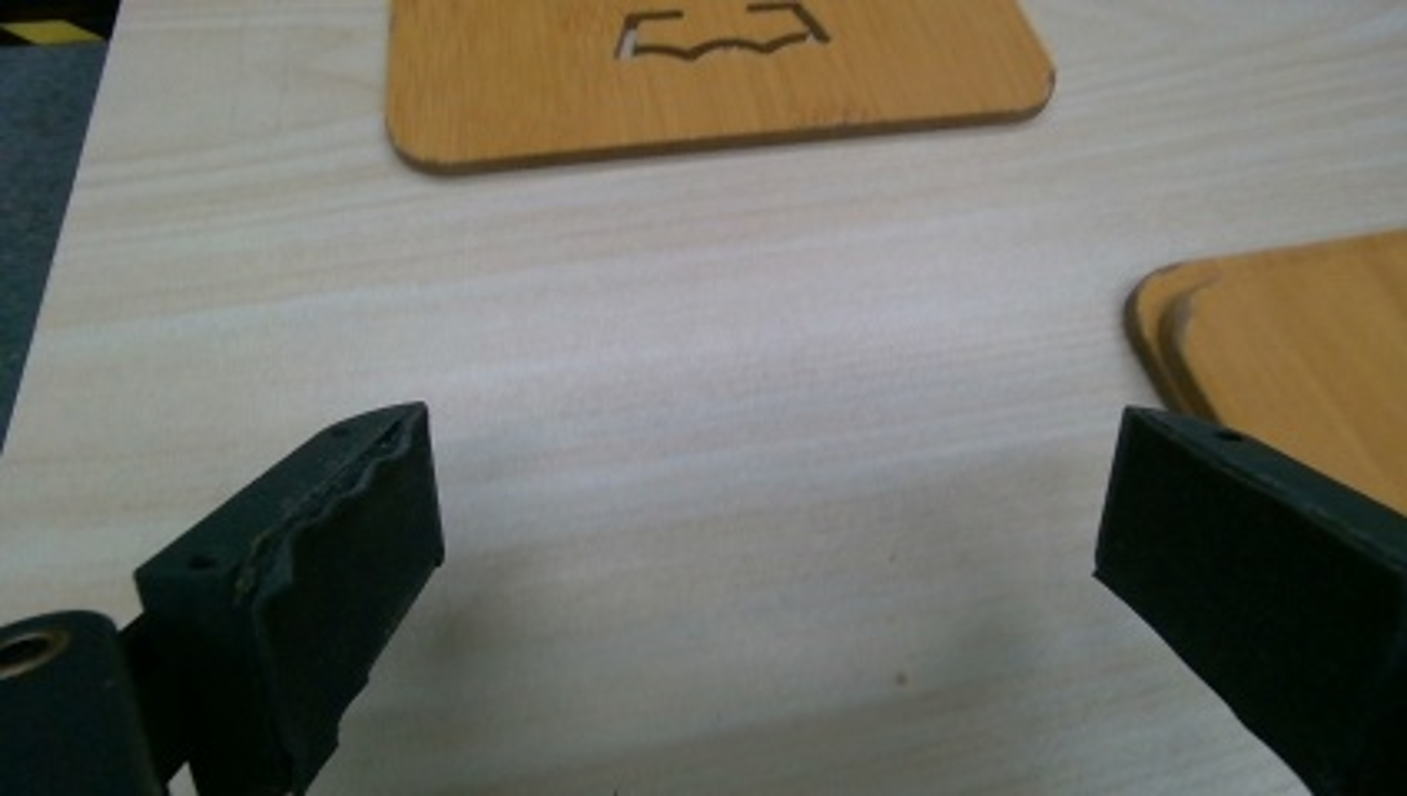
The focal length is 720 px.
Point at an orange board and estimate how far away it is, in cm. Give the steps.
Location: (535, 81)
Edge pixels: (389, 84), (1050, 84)
Size in the image = 1050 - 389 = 661 px
Real size ≈ 14.1 cm
Distance from the camera = focal length * real size / size in the image = 720 * 14.1 / 661 = 15.4 cm
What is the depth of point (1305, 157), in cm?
15.1
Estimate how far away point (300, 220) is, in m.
0.14
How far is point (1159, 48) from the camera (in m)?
0.17
